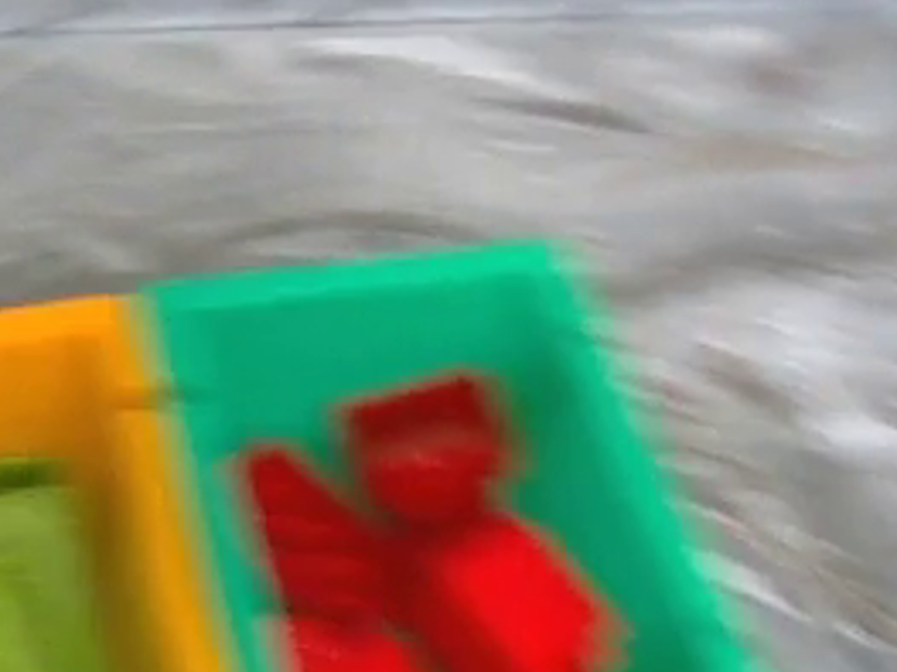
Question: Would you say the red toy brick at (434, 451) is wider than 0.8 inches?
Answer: yep

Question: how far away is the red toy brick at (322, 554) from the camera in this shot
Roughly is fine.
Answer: 15 inches or so.

